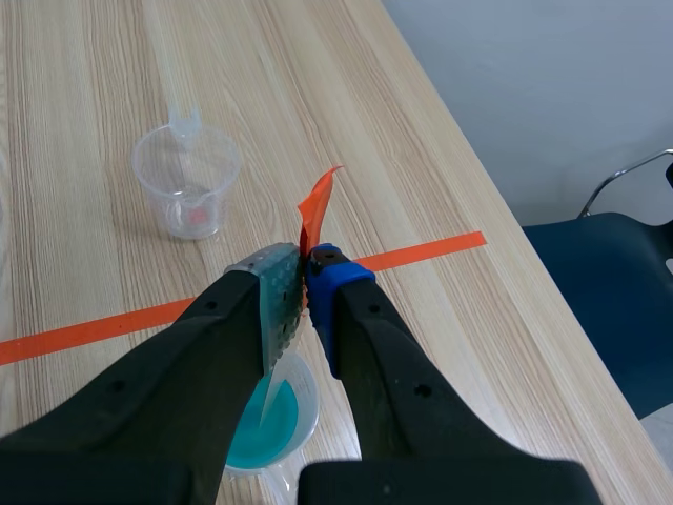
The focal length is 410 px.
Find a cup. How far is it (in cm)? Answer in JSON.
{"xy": [185, 162], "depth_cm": 47.2}
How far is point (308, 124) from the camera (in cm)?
54.2
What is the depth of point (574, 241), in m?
0.899
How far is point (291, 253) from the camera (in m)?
0.120
